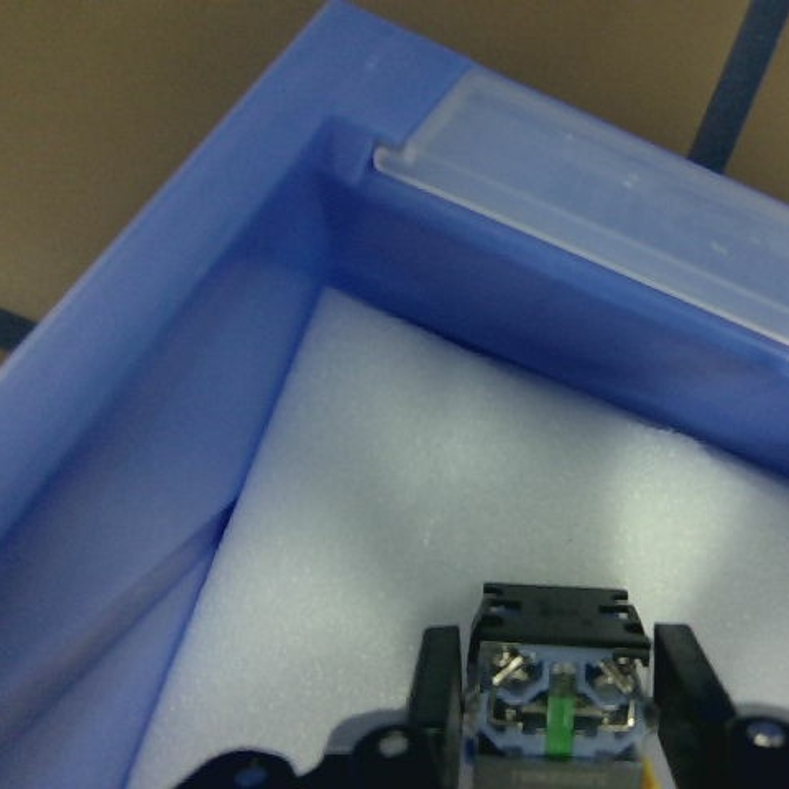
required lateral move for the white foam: left
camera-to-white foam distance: 17.0 cm
